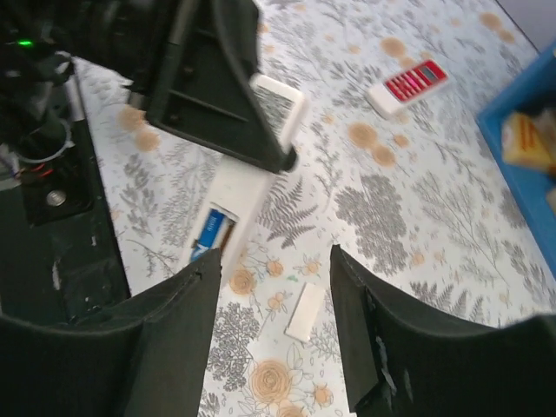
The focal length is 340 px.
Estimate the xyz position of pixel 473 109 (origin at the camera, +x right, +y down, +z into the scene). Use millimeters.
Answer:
(292, -153, 504)

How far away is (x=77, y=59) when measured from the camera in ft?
1.53

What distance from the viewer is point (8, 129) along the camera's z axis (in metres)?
0.32

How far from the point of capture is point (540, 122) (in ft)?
1.45

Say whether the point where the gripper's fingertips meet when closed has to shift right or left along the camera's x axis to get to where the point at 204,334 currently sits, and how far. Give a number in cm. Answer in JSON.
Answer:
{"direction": "left", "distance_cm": 2.4}

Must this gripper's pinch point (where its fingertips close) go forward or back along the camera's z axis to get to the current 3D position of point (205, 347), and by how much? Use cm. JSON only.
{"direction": "back", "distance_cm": 3.0}

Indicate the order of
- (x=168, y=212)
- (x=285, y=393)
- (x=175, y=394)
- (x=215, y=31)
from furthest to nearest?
(x=168, y=212), (x=285, y=393), (x=215, y=31), (x=175, y=394)

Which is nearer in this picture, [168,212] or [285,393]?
[285,393]

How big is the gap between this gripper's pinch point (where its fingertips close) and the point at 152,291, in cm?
6.4

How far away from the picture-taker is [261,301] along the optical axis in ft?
1.23

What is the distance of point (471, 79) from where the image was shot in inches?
20.75

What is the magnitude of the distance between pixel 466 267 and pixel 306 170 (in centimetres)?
22.8

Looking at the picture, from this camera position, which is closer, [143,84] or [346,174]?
[143,84]

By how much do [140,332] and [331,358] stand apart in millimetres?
334

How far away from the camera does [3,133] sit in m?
0.33

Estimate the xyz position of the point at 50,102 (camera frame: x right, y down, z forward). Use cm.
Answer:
(-29.2, -14.1, 43.4)

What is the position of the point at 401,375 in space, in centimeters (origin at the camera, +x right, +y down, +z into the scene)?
(2.3, 3.1, 6.4)

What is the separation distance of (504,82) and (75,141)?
2.068 ft

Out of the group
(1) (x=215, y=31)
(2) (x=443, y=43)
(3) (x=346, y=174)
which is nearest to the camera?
(1) (x=215, y=31)

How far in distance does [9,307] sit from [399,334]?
1.368 ft

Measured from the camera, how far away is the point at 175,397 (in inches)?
3.32

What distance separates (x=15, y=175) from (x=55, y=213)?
2.92 inches

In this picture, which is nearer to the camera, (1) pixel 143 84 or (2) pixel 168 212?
(1) pixel 143 84

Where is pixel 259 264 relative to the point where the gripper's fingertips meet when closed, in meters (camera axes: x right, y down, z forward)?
(-0.020, 0.040, 0.239)

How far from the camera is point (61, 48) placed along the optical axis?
0.24 meters

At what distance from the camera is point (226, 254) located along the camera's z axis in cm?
23.0
